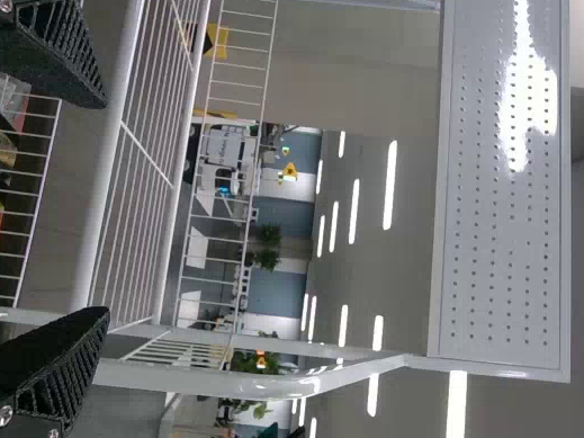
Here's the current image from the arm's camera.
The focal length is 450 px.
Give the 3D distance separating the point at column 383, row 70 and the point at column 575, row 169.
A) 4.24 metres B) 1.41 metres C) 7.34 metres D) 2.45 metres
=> B
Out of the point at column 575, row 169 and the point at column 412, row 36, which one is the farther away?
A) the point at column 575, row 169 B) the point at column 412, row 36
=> A
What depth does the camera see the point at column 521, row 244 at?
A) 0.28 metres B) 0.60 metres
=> B
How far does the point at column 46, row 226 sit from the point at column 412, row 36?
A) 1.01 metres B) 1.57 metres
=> B
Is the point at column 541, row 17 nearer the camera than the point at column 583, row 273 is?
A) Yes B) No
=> A
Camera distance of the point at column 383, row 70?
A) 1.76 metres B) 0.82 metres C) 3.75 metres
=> A
